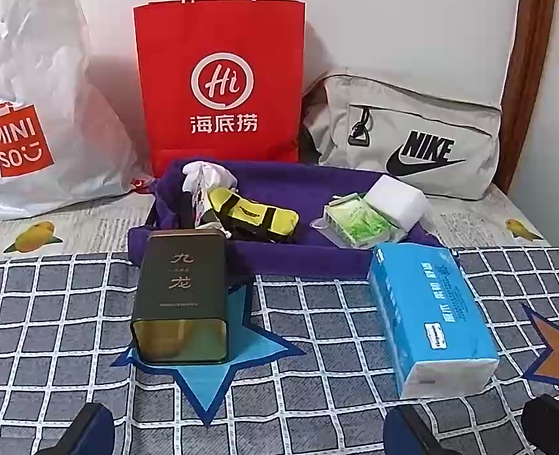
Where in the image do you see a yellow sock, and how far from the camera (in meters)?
[253, 217], 0.472 meters

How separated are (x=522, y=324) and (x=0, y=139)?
68.5cm

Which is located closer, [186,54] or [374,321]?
[374,321]

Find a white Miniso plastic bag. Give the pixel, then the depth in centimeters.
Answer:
(27, 109), 40.5 centimeters

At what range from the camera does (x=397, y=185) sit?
51.0cm

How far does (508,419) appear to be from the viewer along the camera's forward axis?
0.965 feet

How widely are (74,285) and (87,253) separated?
7.2 centimetres

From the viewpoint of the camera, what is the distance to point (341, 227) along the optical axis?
0.480 meters

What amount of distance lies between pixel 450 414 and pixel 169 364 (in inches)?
10.14

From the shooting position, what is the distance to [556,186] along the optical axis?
68.8cm

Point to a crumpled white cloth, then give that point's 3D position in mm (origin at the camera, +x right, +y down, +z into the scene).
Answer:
(204, 174), at (-94, -68, 501)

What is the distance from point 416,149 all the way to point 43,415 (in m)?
0.598

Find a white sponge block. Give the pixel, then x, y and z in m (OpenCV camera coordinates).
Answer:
(397, 197), at (0.150, -0.042, 0.498)

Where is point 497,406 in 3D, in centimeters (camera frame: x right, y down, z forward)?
(20.9, 15.6, 30.9)

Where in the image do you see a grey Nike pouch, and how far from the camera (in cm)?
(413,135), 59.4 cm

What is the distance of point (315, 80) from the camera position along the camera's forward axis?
647 mm

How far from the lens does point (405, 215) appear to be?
1.586ft

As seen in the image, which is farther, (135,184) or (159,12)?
(135,184)

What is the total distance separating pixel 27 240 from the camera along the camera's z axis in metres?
0.465

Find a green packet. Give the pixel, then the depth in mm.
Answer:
(357, 223), 480 mm

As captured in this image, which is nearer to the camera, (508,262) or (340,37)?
(508,262)

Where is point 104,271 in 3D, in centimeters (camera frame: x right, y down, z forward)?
(-19.1, 4.3, 40.7)

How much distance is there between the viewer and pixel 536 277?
472 mm
